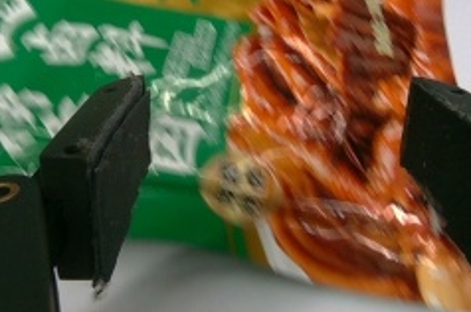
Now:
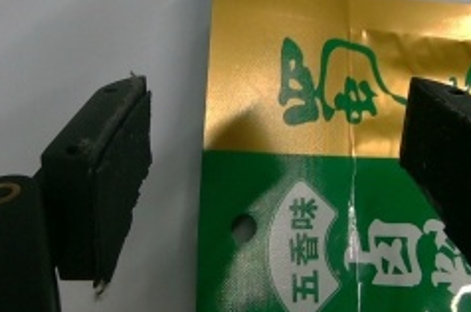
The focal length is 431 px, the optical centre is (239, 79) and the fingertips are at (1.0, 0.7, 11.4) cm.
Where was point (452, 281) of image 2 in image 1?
[109, 65]
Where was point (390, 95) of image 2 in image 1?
out of view
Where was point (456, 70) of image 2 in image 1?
out of view
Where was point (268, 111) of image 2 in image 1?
out of view
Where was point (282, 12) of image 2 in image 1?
out of view
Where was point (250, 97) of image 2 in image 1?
out of view
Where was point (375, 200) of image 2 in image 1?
[70, 11]
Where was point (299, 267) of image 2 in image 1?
out of view
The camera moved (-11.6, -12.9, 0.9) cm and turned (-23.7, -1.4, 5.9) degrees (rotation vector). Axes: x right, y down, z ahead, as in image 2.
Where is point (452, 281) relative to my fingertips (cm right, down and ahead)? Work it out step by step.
Match in image 1: (109, 65)
Lens distortion: small
Without the rotation = (109, 65) rotated by (23.7, 1.4, -5.9) degrees = (98, -111)
Disparity in y = -111 - 281 = -392 px
Pixels from centre = -111 - 79 = -190 px
Depth = (focal length * move down - pixels from centre * move ahead) / disparity = (431 * (-12.9) - (-190) * 0.9) / (-392) = (-5559.9 - (-171)) / (-392) = -5388.9 / (-392) = 13.7 cm
Right of the camera: about 6.8 cm
Down from the camera: about 6.6 cm
From the fingertips = (right, down, depth) - fingertips = (6.8, 6.6, 13.7) - (1.0, 0.7, 11.4) = (5.8, 5.9, 2.3) cm
Is that point where the fingertips would close? no
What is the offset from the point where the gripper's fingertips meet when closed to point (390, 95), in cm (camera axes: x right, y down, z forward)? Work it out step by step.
Match in image 1: out of view, so can't triangulate
Depth by eye: about 15.3 cm
Right of the camera = (x - centre x) * depth / focal length = (390 - 239) * 15.3 / 431 = 5.4 cm
Down from the camera = (y - centre y) * depth / focal length = (95 - 79) * 15.3 / 431 = 0.6 cm
From the fingertips = (right, down, depth) - fingertips = (5.4, 0.6, 15.3) - (1.0, 0.7, 11.4) = (4.4, -0.1, 3.9) cm
Is that point where the fingertips would close? no
